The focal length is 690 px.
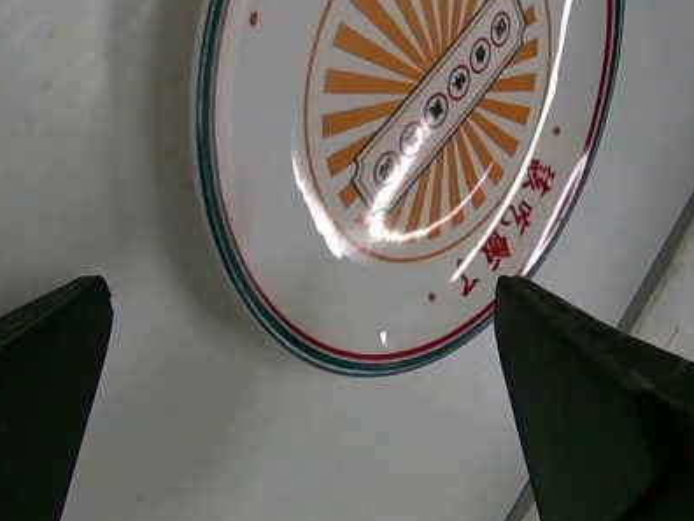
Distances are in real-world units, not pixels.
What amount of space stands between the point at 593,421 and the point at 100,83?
113mm

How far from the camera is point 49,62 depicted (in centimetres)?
13.2

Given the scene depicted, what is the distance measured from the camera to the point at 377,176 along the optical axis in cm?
20.3

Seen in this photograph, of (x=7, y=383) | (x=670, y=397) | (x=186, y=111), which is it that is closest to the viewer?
(x=670, y=397)

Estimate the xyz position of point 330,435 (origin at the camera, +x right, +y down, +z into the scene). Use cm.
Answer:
(-0.6, 5.9, 23.7)

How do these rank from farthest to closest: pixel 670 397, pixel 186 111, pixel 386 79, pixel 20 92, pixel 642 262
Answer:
pixel 642 262
pixel 386 79
pixel 186 111
pixel 20 92
pixel 670 397

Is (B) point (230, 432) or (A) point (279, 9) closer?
(A) point (279, 9)

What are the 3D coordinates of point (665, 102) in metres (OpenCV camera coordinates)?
(0.155, -0.077, 0.334)

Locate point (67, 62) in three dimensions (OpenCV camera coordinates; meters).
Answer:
(-0.056, -0.040, 0.134)

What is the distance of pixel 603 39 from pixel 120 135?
18.3cm

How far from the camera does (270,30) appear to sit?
157 mm

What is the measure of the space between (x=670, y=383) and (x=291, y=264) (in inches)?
4.50

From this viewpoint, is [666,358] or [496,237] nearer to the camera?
[666,358]

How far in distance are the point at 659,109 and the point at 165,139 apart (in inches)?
10.47

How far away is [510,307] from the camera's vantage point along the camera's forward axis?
138 millimetres

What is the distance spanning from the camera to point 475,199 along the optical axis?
240 millimetres

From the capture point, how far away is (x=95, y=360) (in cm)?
14.2

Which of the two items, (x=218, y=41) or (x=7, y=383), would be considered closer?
(x=7, y=383)

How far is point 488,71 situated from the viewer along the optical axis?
22.2 cm

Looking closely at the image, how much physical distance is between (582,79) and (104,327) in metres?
0.192

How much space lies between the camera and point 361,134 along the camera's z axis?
0.192 m

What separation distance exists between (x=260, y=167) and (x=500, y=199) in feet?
0.362

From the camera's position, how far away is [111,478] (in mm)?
178
